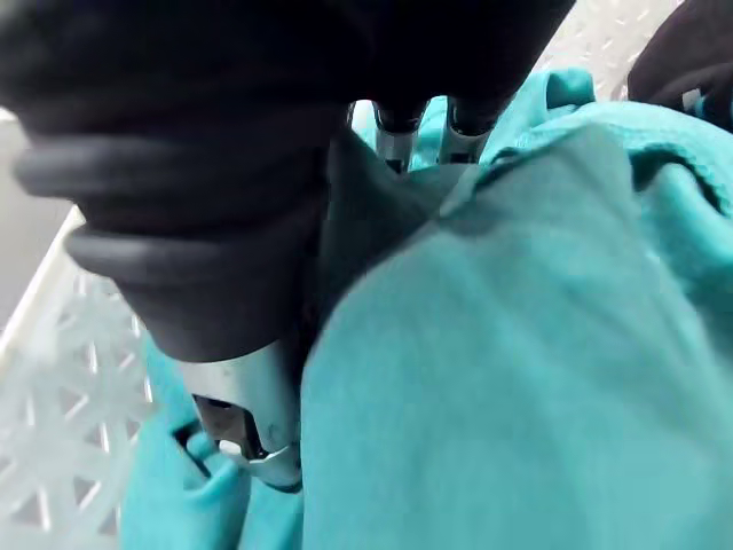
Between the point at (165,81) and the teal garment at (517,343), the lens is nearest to the point at (165,81).
